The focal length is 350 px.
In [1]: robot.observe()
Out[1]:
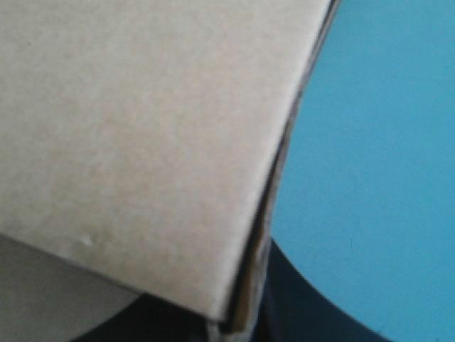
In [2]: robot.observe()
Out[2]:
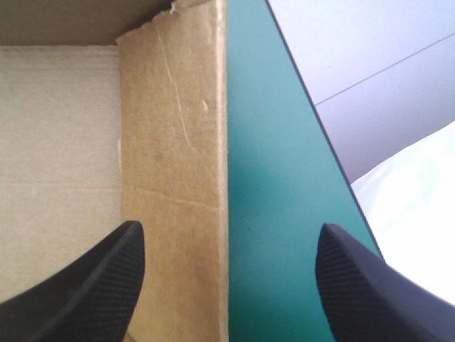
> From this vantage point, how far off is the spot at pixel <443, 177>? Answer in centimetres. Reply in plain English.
Looks like 27.3 cm.
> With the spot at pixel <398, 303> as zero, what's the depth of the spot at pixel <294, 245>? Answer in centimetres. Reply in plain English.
10.2 cm.
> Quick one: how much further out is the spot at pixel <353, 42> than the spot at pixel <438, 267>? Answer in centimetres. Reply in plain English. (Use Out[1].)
Roughly 5.8 cm.
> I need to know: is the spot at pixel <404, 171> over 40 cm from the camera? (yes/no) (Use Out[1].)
No.
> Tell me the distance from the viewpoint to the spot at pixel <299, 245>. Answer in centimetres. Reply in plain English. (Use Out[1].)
Close to 24.4 cm.
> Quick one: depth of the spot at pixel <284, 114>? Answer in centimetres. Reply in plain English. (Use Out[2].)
Looks like 17.2 cm.
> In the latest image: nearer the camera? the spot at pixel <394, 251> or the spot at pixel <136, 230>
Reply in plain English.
The spot at pixel <136, 230> is closer.
